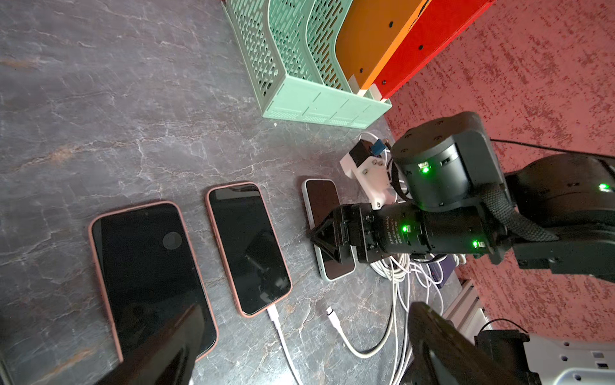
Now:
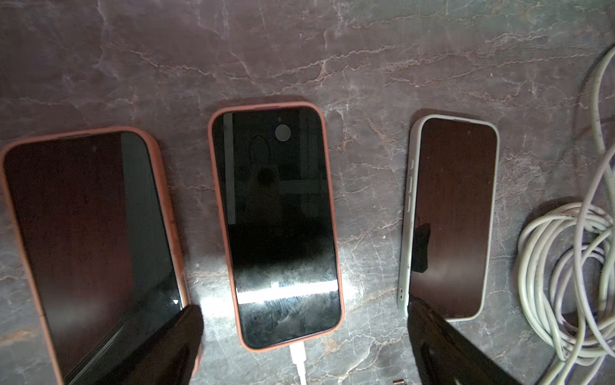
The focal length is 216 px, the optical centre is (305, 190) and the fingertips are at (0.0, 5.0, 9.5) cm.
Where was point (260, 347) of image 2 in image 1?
[252, 312]
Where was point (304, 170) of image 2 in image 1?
[254, 214]
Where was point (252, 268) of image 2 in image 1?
[239, 267]
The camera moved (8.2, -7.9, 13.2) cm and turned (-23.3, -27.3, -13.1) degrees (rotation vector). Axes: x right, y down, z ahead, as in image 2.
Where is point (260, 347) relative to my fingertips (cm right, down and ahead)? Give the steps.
In image 1: (252, 312)
Lens distortion: small
Corrected for the turn = (252, 312) rotated by (23.3, 27.3, 13.1) degrees = (344, 210)
Shift in y = 210 - 347 = -137 px
Pixels from centre = 210 - 190 = 20 px
Depth = (focal length * move down - pixels from centre * move ahead) / shift = (216 * (-7.9) - 20 * 13.2) / (-137) = (-1706.4 - 264) / (-137) = -1970.4 / (-137) = 14.4 cm
Right of the camera: about -3.0 cm
Down from the camera: about 9.8 cm
Offset = (right, down, depth) - fingertips = (-3.0, 9.8, 14.4) - (0.0, 5.0, 9.5) = (-3.0, 4.8, 4.9) cm
Would closing now pinch that exact spot? no
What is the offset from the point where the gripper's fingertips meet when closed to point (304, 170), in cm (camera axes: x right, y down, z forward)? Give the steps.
In image 1: (254, 214)
Lens distortion: small
Corrected for the turn = (254, 214) rotated by (23.3, 27.3, 13.1) degrees = (366, 123)
Shift in x = 366 - 304 = 62 px
Pixels from centre = 366 - 305 = 61 px
Depth = (focal length * move right - pixels from centre * move ahead) / shift = (216 * 8.2 - 61 * 13.2) / 62 = (1771.2 - 805.2) / 62 = 966 / 62 = 15.6 cm
Right of the camera = (x - centre x) * depth / focal length = (304 - 305) * 15.6 / 216 = -0.1 cm
Down from the camera = (y - centre y) * depth / focal length = (170 - 190) * 15.6 / 216 = -1.4 cm
Offset = (right, down, depth) - fingertips = (-0.1, -1.4, 15.6) - (0.0, 5.0, 9.5) = (-0.1, -6.4, 6.1) cm
Would closing now pinch that exact spot? no
